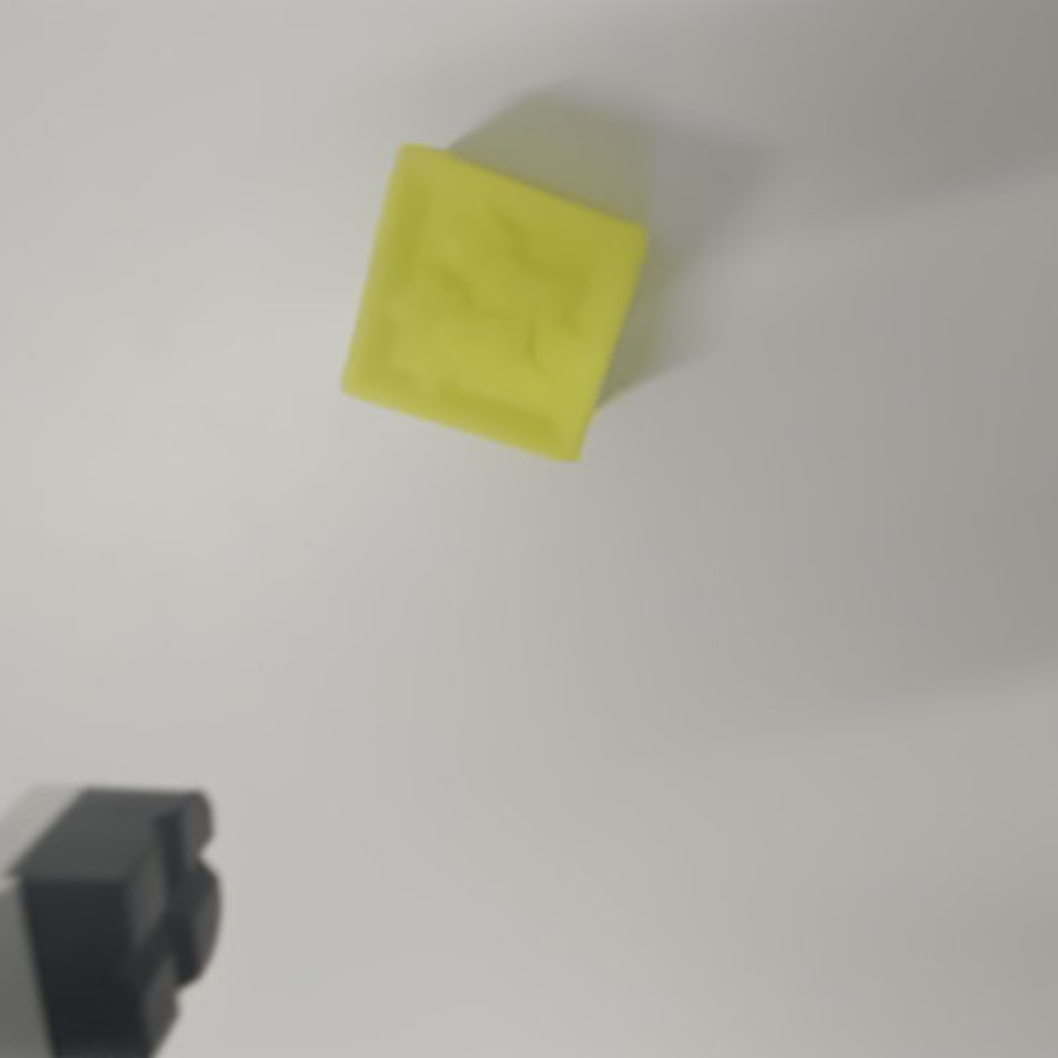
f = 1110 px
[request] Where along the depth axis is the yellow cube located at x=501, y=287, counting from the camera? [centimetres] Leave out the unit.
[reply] 23.7
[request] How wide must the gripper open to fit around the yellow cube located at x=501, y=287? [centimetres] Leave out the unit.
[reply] 5.3
